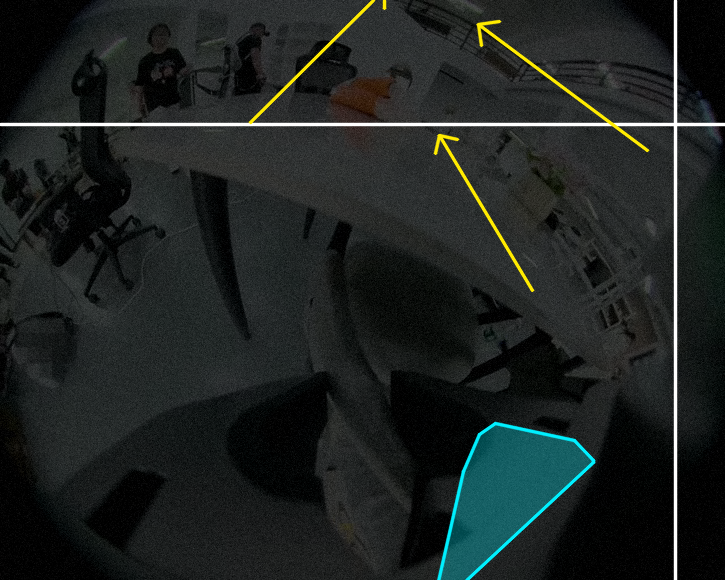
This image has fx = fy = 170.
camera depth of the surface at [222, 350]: 565 millimeters
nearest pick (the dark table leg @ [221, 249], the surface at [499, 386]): the dark table leg @ [221, 249]
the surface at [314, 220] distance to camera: 1089 millimeters
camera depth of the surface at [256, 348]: 620 millimeters
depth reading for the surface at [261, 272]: 793 millimeters
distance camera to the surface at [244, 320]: 442 millimeters
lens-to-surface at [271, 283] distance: 781 millimeters
